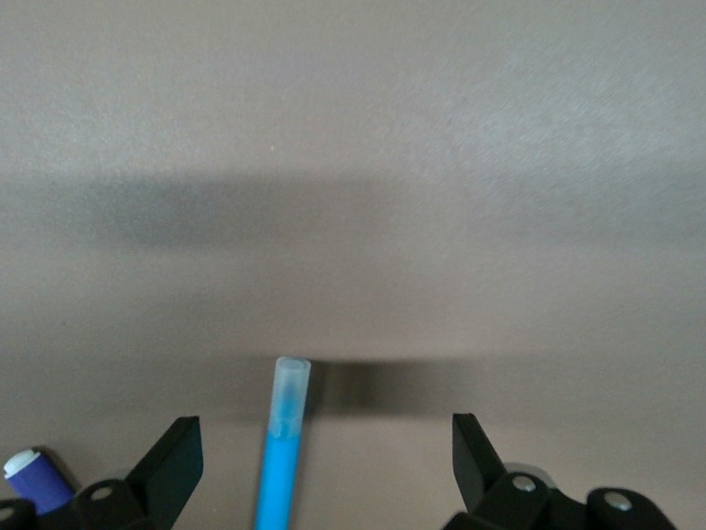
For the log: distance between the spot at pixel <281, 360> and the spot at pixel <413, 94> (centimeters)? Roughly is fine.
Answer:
13 centimeters
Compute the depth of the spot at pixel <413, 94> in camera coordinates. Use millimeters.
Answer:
167 millimeters
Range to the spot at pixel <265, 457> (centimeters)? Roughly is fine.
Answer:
20 centimeters
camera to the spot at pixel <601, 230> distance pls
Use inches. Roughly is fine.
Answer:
7 inches
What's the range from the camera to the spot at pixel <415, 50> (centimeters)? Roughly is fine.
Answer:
16 centimeters
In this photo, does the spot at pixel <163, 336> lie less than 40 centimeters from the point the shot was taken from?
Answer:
Yes
